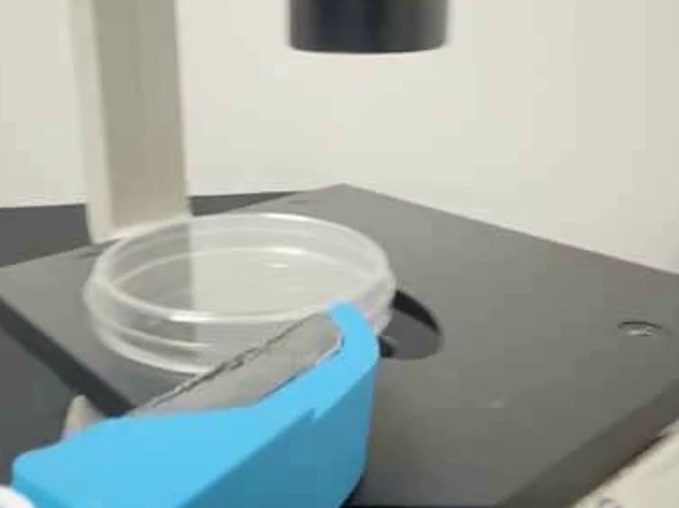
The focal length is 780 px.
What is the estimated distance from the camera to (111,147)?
30.5 centimetres

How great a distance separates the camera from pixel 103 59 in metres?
0.298

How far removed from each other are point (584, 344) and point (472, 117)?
60.2 centimetres

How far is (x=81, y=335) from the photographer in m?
0.213

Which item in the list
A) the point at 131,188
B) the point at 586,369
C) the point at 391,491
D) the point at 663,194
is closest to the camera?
the point at 391,491

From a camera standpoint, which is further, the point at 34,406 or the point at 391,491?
the point at 34,406

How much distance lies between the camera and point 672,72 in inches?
26.66

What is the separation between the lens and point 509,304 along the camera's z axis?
23.2 centimetres

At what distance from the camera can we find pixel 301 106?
2.719ft

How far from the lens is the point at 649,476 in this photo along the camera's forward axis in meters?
0.177

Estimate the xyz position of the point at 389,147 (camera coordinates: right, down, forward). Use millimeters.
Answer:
(52, -113, 835)

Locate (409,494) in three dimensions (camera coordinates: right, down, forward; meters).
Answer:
(0.013, 0.047, 0.157)

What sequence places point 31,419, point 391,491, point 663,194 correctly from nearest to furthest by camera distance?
point 391,491 → point 31,419 → point 663,194

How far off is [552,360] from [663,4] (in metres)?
0.560

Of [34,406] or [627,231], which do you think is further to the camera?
[627,231]

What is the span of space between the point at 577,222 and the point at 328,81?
0.283 m

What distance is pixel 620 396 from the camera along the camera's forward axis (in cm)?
18.7

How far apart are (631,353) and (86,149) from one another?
0.214 m

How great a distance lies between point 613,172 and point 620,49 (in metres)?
0.108

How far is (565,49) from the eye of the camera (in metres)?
0.719

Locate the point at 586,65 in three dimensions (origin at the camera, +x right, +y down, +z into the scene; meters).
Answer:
(0.215, -0.167, 0.716)

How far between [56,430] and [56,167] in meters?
0.483

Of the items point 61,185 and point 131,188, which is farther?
point 61,185
